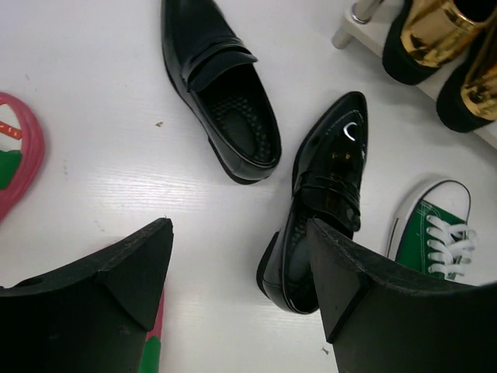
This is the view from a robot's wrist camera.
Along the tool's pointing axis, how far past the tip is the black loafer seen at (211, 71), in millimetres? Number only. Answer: 232
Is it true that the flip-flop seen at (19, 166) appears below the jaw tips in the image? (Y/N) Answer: N
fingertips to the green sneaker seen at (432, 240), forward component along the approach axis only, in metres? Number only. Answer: 0.117
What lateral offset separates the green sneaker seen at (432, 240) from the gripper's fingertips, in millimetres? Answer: right: 246
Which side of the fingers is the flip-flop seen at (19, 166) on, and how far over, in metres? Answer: left: 0.264
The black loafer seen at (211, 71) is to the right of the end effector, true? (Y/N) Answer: N
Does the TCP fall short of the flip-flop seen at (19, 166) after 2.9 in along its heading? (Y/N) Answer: Y
